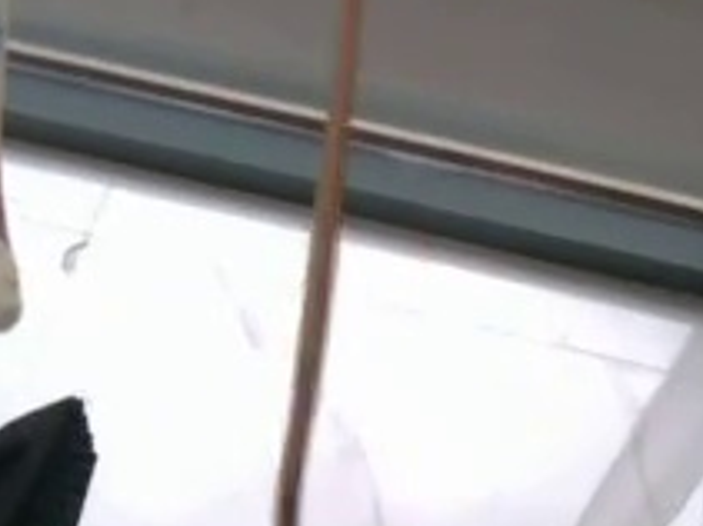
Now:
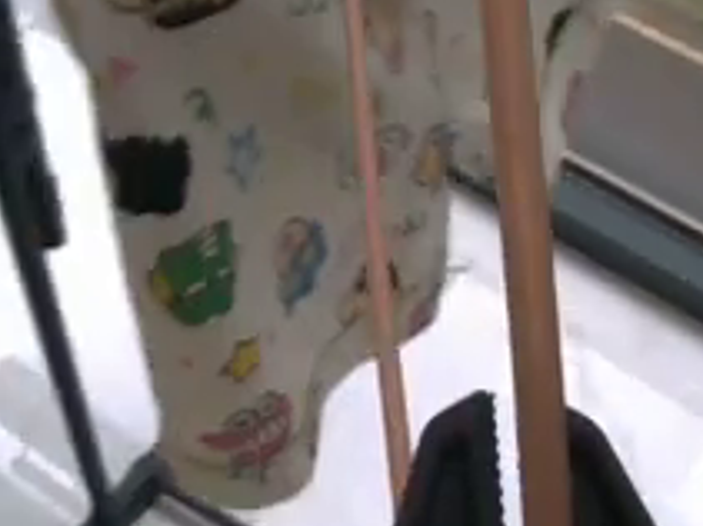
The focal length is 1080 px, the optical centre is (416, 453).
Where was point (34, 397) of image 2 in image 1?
out of view
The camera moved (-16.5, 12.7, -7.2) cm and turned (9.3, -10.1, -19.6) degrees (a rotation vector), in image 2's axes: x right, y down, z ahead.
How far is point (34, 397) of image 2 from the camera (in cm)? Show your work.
Match in image 1: out of view, so can't triangulate
Depth by eye ≈ 127.5 cm
